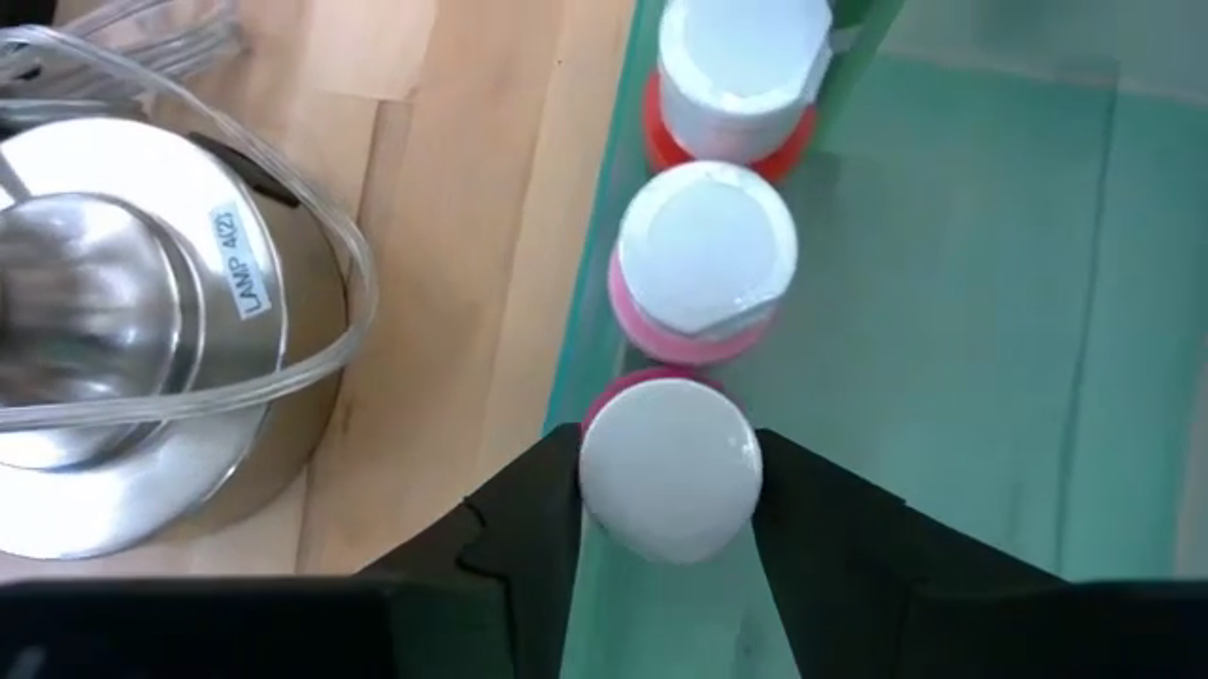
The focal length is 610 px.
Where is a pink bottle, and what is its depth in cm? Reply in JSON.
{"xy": [703, 255], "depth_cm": 8.9}
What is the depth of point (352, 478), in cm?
19.6
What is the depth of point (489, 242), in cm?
19.9
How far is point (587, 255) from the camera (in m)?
0.20
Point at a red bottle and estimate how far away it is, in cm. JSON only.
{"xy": [742, 76], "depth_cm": 8.9}
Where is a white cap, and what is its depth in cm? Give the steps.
Location: (672, 468)
Endpoints: (612, 532), (725, 396)
Span in the image = √((725 - 612)² + (532 - 396)²) = 177 px
Physical span ≈ 2.6 cm
Distance from the camera = focal length × physical span / span in the image = 610 × 2.6 / 177 = 9.0 cm
